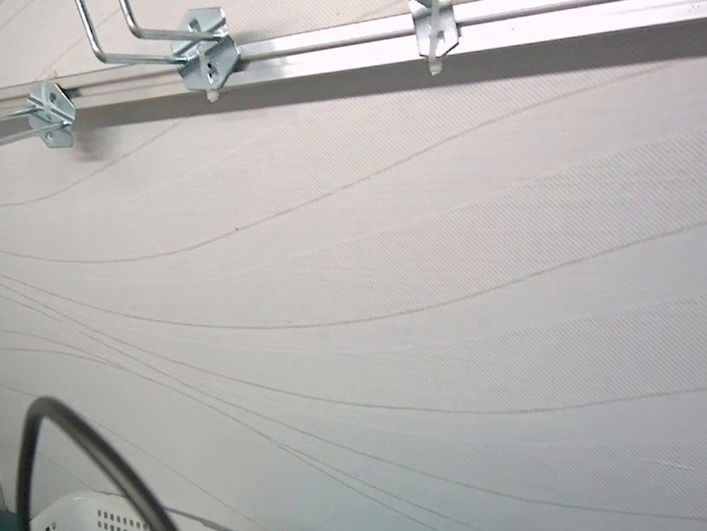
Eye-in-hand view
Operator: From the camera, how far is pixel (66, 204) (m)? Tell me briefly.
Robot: Looking through the camera, pixel (66, 204) is about 0.625 metres away.
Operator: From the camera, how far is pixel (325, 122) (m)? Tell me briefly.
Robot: Looking through the camera, pixel (325, 122) is about 0.511 metres away.
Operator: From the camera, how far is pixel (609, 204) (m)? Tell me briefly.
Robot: Looking through the camera, pixel (609, 204) is about 0.471 metres away.
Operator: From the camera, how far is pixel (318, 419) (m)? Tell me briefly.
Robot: Looking through the camera, pixel (318, 419) is about 0.597 metres away.
